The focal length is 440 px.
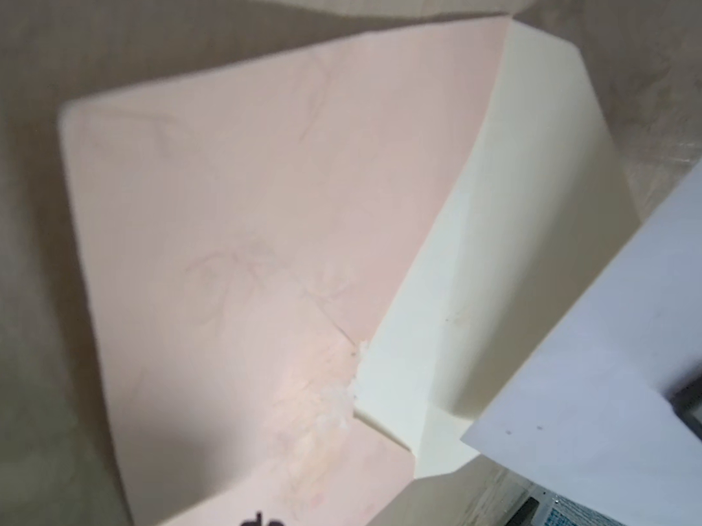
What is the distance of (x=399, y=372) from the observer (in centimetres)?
14.1

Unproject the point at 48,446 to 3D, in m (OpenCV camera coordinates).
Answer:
(-0.048, 0.028, 0.060)

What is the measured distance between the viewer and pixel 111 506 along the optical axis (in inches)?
2.89

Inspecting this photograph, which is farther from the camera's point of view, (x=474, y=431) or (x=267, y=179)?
(x=474, y=431)

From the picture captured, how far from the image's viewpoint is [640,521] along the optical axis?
162mm

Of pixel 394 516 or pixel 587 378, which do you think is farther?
pixel 394 516

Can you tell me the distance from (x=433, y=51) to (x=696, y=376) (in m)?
0.107

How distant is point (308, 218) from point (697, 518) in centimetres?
15.8

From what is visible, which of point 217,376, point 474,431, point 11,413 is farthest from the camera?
point 474,431

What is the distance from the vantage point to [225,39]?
0.201ft

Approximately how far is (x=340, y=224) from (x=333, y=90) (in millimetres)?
25

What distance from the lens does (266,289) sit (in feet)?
0.274

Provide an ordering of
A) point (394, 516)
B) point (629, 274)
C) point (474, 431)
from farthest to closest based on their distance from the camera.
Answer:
point (394, 516) > point (474, 431) > point (629, 274)

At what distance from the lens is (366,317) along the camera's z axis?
0.113 meters

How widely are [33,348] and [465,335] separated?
13.9cm

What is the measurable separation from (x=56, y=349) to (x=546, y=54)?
0.136 metres

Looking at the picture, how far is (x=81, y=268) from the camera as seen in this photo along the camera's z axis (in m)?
0.055

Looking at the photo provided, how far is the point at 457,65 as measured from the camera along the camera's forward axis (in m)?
0.105

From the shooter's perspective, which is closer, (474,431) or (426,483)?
(474,431)

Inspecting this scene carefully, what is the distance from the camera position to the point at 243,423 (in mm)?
94

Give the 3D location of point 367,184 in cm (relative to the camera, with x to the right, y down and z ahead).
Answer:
(0.2, -1.5, 9.5)

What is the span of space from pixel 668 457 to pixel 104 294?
165 mm

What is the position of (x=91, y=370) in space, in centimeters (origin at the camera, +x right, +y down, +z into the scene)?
(-4.1, 1.6, 6.2)
